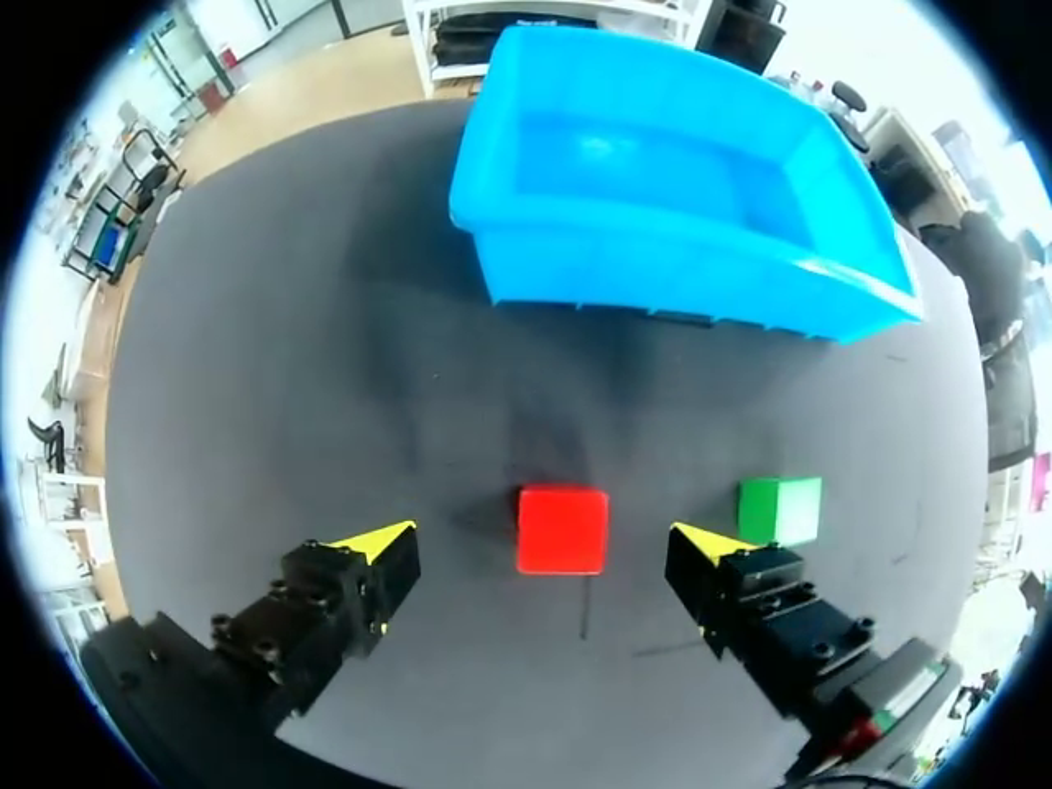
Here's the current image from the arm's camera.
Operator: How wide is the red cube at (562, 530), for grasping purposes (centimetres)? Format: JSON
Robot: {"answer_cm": 3.0}
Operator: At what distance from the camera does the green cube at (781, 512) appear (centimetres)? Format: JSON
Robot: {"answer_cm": 11.2}
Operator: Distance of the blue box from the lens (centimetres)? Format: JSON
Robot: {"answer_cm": 11.3}
